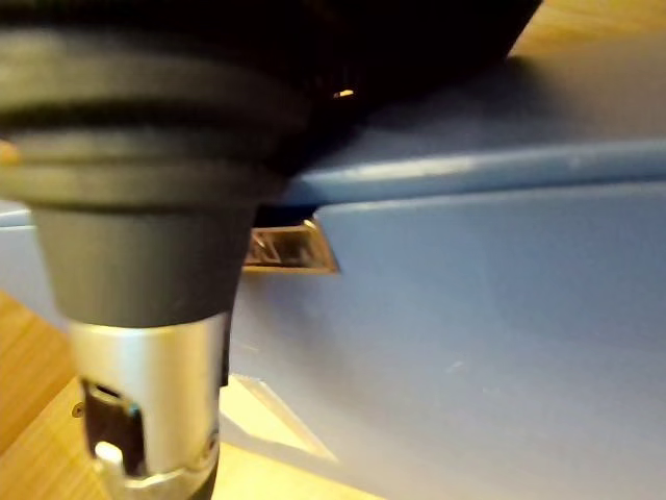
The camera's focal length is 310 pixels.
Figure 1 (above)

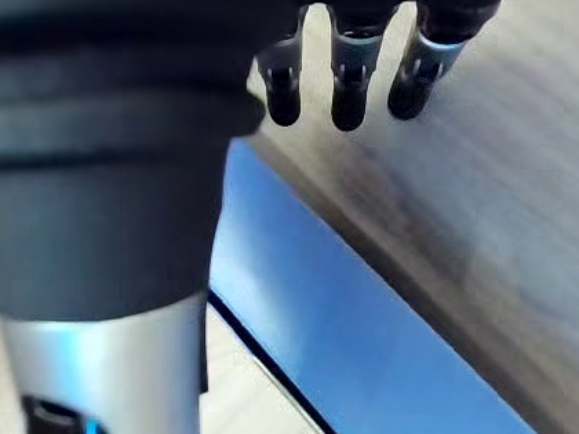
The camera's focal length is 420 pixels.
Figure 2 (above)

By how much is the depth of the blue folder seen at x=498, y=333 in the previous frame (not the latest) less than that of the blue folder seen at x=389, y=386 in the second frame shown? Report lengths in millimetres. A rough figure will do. 55mm.
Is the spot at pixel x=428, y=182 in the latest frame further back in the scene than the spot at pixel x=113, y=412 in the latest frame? Yes.
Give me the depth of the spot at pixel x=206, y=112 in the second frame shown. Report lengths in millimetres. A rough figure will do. ~55mm.
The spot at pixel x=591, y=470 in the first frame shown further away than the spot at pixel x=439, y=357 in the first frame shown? Yes.
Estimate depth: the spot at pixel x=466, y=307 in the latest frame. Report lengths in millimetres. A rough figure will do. ~187mm.
